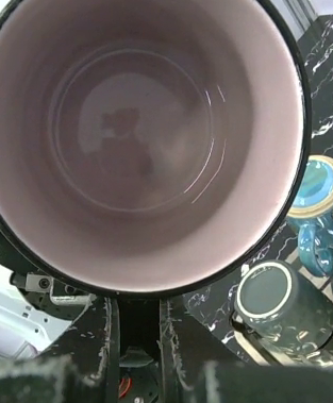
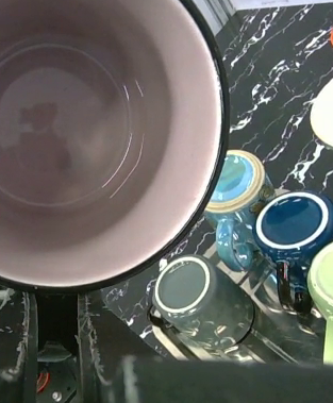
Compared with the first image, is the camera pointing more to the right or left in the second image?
Right.
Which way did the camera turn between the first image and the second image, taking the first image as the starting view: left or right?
Right.
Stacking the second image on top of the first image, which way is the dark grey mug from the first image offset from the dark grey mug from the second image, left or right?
Right.
